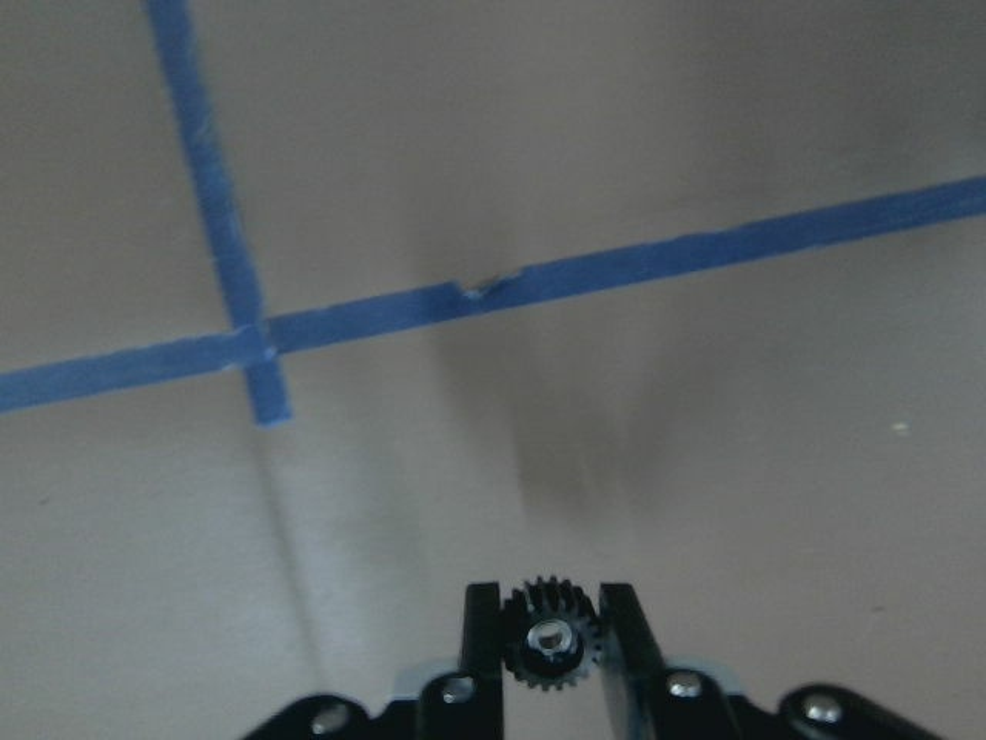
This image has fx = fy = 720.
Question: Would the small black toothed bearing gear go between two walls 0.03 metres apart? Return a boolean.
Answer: True

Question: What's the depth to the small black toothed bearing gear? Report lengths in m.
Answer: 0.144

